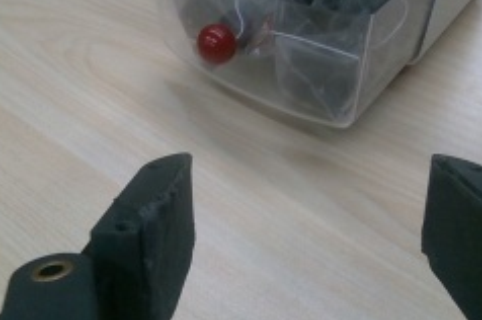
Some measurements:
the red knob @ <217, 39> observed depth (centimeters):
18.4
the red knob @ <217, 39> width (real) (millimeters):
16
